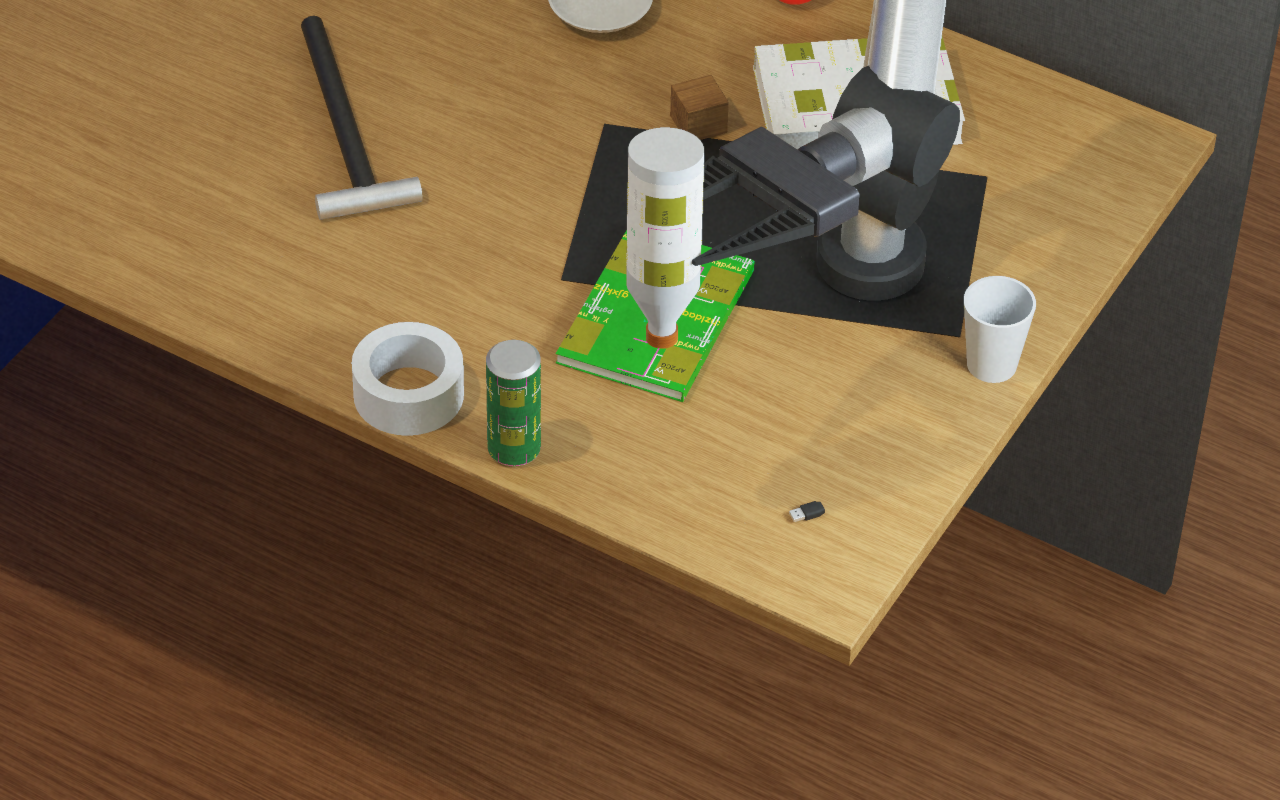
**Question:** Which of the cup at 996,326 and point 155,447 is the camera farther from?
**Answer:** point 155,447

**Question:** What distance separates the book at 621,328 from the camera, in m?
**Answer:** 3.78

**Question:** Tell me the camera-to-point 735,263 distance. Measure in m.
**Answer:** 3.84

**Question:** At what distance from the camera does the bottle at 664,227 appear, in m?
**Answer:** 3.33

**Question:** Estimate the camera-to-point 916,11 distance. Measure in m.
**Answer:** 3.53

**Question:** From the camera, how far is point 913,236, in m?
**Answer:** 3.85

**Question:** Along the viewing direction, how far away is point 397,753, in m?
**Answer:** 4.52

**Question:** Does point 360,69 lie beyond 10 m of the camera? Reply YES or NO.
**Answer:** NO

